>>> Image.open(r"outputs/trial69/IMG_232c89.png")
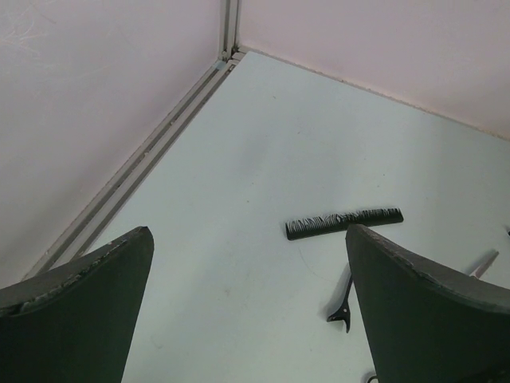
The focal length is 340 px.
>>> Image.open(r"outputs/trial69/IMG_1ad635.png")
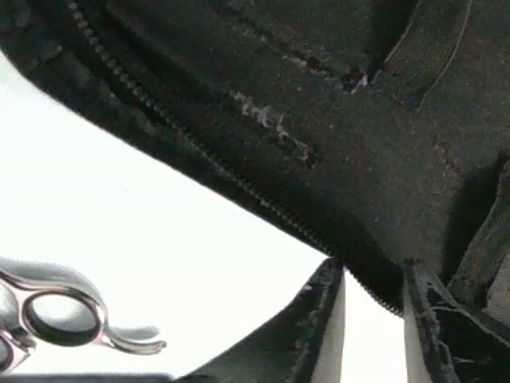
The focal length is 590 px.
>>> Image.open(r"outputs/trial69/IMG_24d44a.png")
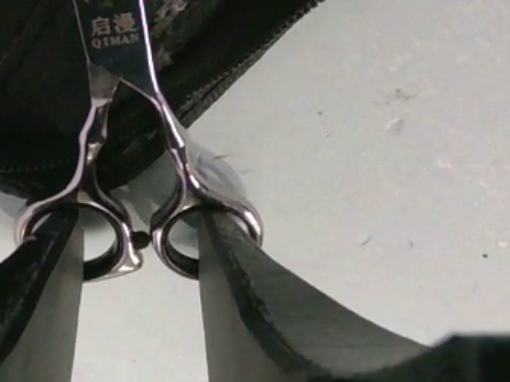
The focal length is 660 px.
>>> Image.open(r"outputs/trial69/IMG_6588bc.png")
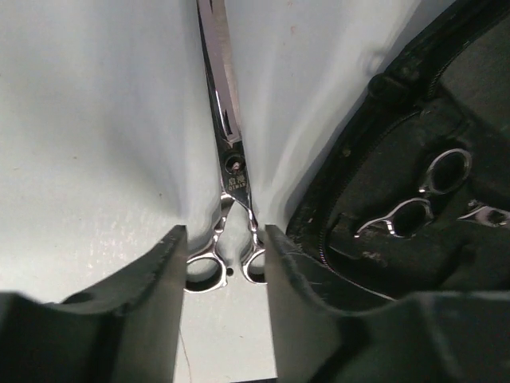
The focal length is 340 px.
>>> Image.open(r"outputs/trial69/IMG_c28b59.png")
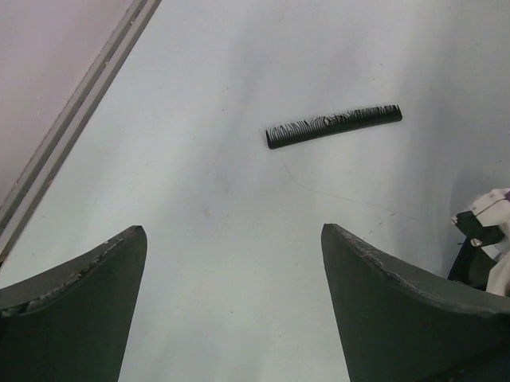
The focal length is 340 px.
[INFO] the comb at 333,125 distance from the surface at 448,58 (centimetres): 20.4
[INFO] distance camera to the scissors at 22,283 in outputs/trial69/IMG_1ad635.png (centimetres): 19.9
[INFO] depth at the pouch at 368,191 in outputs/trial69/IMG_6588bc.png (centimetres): 17.2
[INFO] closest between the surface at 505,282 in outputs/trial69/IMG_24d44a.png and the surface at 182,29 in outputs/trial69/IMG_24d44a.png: surface at 182,29 in outputs/trial69/IMG_24d44a.png
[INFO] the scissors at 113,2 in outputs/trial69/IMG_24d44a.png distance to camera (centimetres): 10.7
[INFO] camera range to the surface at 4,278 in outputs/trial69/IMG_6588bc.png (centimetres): 14.0
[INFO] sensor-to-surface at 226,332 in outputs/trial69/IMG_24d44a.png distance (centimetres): 8.2
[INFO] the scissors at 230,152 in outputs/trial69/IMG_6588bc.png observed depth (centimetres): 14.5
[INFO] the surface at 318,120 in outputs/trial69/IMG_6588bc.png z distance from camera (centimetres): 15.2
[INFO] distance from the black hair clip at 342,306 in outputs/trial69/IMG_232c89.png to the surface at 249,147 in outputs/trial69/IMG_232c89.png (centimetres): 26.7
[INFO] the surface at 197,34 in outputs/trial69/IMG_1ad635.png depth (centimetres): 13.4
